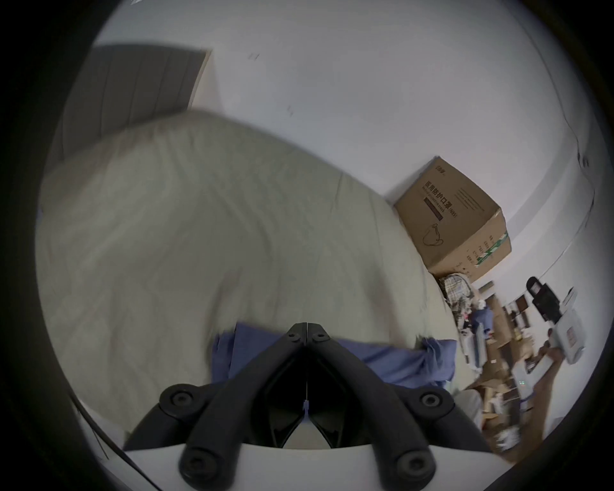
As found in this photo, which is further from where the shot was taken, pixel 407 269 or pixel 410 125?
pixel 410 125

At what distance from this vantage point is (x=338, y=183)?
80.5cm

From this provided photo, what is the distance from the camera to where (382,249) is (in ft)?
1.992

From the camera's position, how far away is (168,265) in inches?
8.40

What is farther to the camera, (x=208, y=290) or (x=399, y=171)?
(x=399, y=171)

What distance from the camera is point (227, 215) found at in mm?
336

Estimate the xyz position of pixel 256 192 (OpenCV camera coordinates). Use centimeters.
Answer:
(-12.9, -13.7, 43.5)

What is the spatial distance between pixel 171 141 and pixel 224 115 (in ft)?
1.756

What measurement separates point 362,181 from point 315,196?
66.9 centimetres

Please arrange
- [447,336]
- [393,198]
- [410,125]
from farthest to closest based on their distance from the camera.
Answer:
[393,198], [410,125], [447,336]

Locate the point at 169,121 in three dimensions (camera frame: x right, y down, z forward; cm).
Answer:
(-55.2, -50.0, 46.9)

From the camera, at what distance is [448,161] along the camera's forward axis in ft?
3.020

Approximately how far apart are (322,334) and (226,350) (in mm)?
170

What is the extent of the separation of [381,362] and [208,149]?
71.1 cm

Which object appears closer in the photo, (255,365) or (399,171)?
(255,365)

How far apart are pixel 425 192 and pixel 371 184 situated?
363 millimetres

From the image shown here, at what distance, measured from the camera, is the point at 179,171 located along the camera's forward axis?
0.337 metres

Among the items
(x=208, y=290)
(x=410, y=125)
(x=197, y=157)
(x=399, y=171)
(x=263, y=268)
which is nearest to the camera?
(x=208, y=290)

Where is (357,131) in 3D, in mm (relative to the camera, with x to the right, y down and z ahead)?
(286, -655, 873)

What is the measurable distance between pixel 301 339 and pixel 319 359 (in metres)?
0.016

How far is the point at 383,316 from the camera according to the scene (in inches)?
15.37

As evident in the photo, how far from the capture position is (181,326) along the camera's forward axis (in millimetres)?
177

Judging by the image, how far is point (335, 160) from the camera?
101.1cm
